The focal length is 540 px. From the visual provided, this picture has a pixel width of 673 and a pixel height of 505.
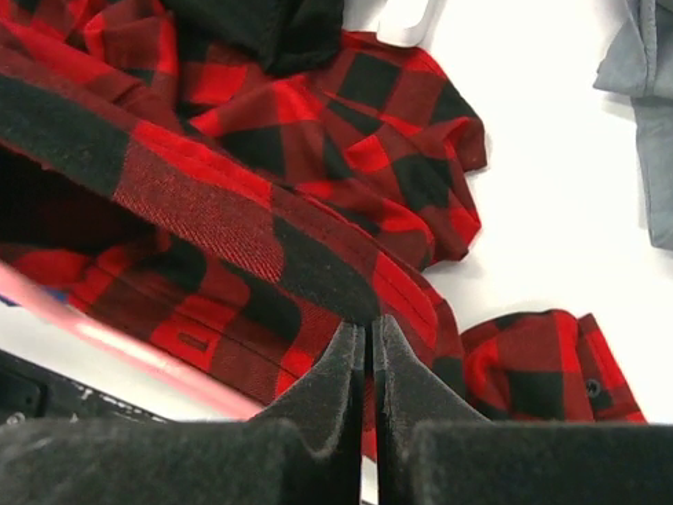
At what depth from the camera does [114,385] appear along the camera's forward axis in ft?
1.526

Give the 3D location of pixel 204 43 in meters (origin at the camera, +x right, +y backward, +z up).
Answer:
(-0.101, -0.428, 0.161)

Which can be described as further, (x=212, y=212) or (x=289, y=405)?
(x=212, y=212)

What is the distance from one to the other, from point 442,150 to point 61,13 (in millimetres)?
311

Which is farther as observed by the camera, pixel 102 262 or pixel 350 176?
pixel 350 176

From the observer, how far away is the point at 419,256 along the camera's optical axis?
33.6 centimetres

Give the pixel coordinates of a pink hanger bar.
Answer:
(105, 332)

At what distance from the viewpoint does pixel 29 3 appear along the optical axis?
0.432m

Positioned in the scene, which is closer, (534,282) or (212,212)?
(212,212)

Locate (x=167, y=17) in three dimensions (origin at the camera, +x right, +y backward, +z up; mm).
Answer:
(-123, -406, 171)

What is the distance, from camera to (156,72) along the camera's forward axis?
1.298 feet

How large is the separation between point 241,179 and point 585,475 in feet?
0.438

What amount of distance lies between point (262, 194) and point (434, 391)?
0.083m

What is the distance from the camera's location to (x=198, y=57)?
42.8 centimetres

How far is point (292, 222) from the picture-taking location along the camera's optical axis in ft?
0.492

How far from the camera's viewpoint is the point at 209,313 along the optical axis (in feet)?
0.747

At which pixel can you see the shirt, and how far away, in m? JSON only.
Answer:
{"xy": [325, 263], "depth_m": 0.143}

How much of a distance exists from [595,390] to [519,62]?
231mm

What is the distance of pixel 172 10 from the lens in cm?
41.5
